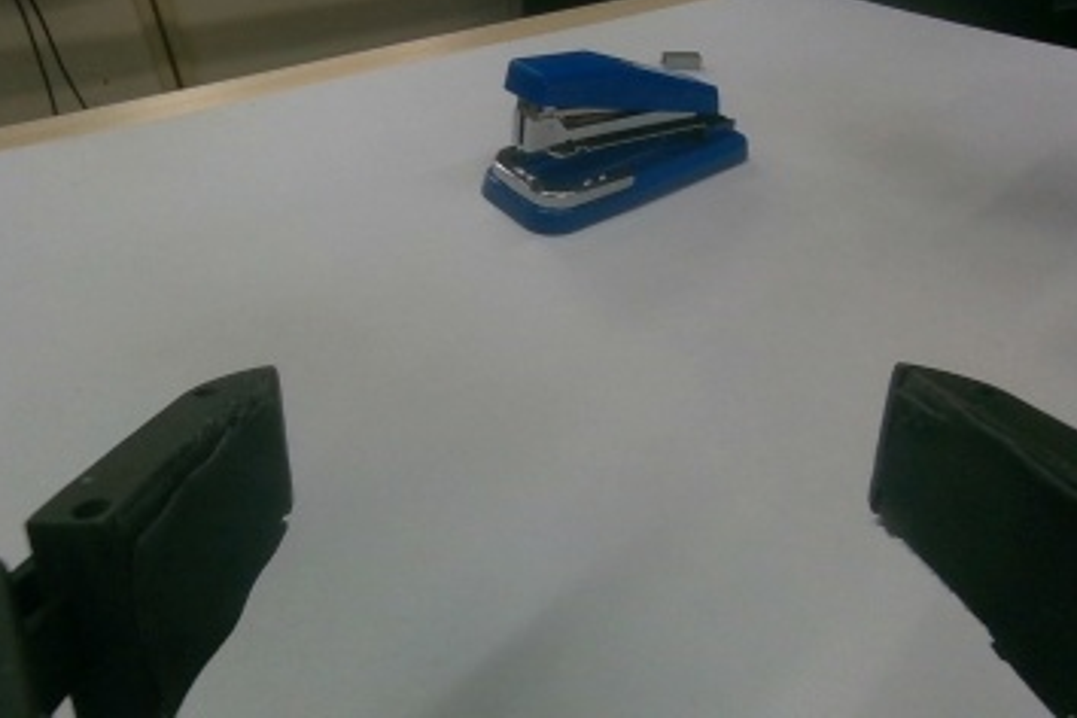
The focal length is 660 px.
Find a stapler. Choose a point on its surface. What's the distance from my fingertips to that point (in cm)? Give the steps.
Where the fingertips would meet: pixel (568, 397), depth ≈ 11.4 cm
Stapler: pixel (625, 132), depth ≈ 29.6 cm
Ahead = object depth − fingertip depth = 29.6 − 11.4 = 18.2 cm
Right of the fingertips ≈ 4.1 cm
Down from the fingertips ≈ -10.7 cm
Straight-line distance = √(ahead² + right² + down²) = √(18.2² + 4.1² + (-10.7)²) = 21.5 cm
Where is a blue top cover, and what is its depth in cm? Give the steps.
Position in the image: (579, 77)
Edges: (610, 107), (613, 58)
Apparent size = √((613 − 610)² + (107 − 58)²) = 49 px
Real size ≈ 2.0 cm
Distance = focal length × real size / apparent size = 660 × 2.0 / 49 = 26.9 cm
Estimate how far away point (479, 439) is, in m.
0.20
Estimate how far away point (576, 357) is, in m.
0.22
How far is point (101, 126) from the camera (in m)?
0.40
